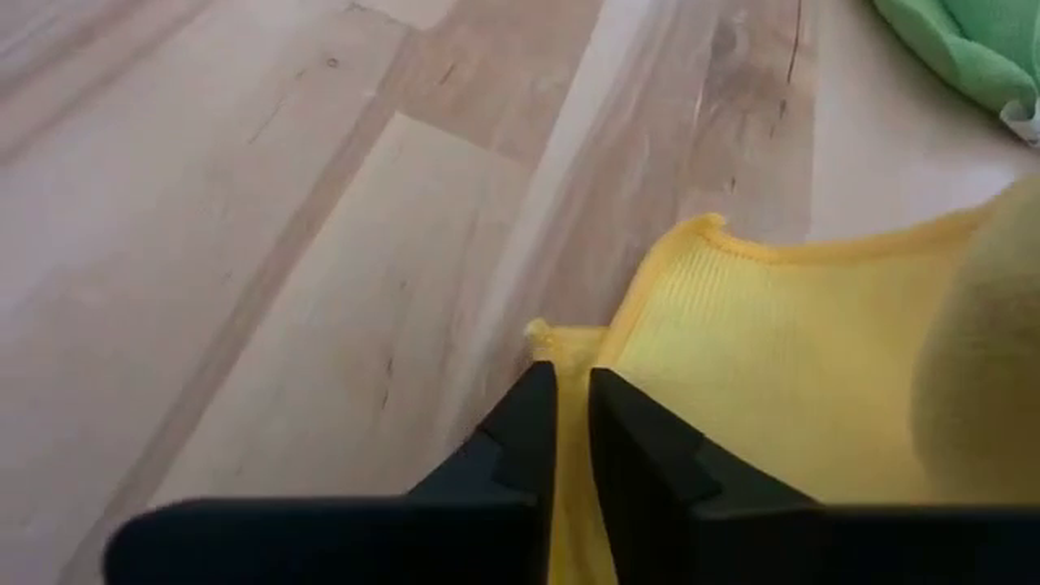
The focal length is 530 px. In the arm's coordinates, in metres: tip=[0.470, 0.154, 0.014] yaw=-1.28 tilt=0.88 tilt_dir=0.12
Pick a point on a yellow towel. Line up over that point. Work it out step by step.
Yellow towel: pixel (764, 335)
Spot straight below the gripper: (553, 405)
Gap right in the image ≈ 0.054 m
Gap up in the image ≈ 0.019 m
Image right, in the arm's axes = (cos(yaw), sin(yaw)) = (cos(-1.28), sin(-1.28)) = (0.287, -0.958)
Image up, in the arm's axes = (-sin(yaw), cos(yaw)) = (0.958, 0.287)
Move = gap right · image right + gap up · image up = 0.054 · (0.287, -0.958) + 0.019 · (0.958, 0.287) = (0.034, -0.046) m
Target = tip + move = (0.470, 0.154) + (0.034, -0.046) = (0.504, 0.108) m
Distance to move = √(0.034² + (-0.046)²) = 0.057 m
Lined up already (within 0.02 m)? 0.057 ≥ 0.02, so no
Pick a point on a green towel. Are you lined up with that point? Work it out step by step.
Green towel: pixel (972, 38)
Spot straight below the gripper: (553, 405)
Gap right in the image ≈ 0.188 m
Gap up in the image ≈ 0.170 m
Image right, in the arm's axes = (cos(yaw), sin(yaw)) = (cos(-1.28), sin(-1.28)) = (0.287, -0.958)
Image up, in the arm's axes = (-sin(yaw), cos(yaw)) = (0.958, 0.287)
Move = gap right · image right + gap up · image up = 0.188 · (0.287, -0.958) + 0.170 · (0.958, 0.287) = (0.217, -0.131) m
Target = tip + move = (0.470, 0.154) + (0.217, -0.131) = (0.687, 0.023) m
Distance to move = √(0.217² + (-0.131)²) = 0.253 m
Lined up (within 0.02 m)? 0.253 ≥ 0.02, so no
